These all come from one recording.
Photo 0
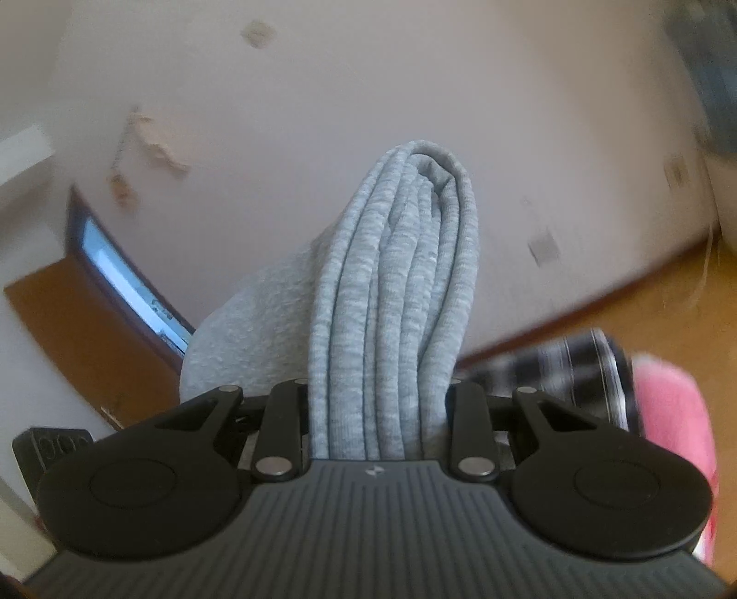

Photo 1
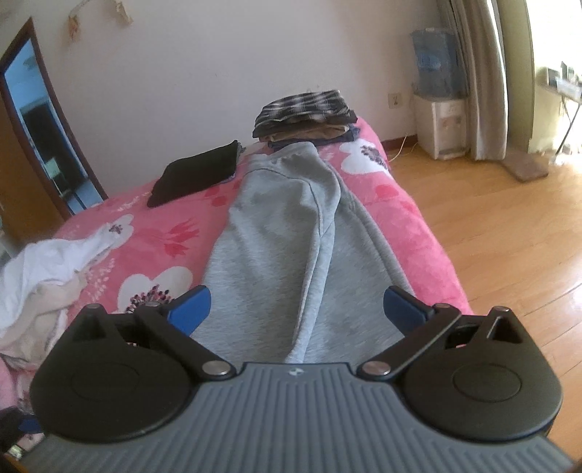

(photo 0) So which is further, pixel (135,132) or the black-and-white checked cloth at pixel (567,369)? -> Pixel (135,132).
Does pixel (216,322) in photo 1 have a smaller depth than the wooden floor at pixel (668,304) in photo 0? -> Yes.
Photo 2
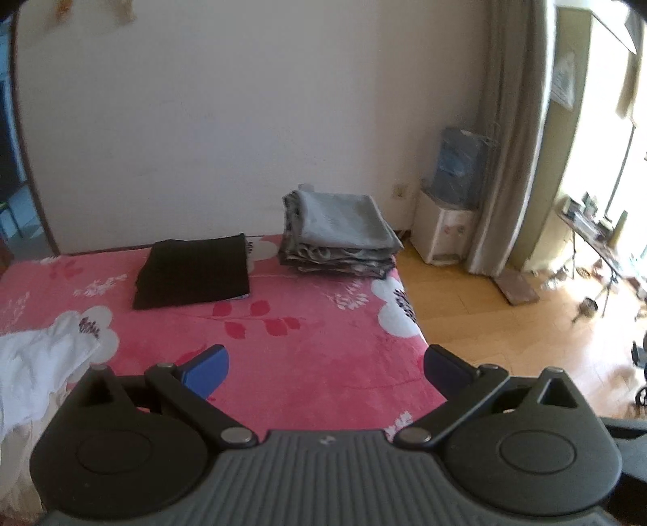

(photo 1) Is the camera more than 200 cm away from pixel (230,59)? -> No.
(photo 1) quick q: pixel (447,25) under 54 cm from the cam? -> No.
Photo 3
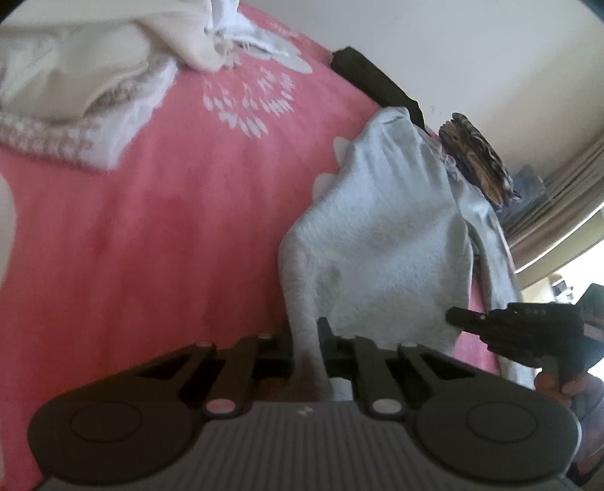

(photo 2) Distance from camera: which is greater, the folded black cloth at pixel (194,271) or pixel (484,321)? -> Pixel (484,321).
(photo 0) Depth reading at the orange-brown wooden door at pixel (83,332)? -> 170.1 cm.
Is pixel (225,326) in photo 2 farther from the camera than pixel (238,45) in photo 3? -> Yes.
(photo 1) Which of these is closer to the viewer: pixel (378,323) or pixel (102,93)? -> Pixel (378,323).
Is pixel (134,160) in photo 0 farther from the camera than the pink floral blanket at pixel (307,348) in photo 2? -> Yes.
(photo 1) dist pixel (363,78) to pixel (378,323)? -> 149.0 cm.
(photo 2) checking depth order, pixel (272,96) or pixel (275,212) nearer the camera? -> Pixel (272,96).
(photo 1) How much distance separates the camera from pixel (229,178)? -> 71.2 cm.
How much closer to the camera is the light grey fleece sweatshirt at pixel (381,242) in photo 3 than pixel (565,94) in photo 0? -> 42.3 cm.
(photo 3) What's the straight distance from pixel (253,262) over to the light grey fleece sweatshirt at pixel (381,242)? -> 12.3 cm.
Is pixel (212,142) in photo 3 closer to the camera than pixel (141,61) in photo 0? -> Yes.
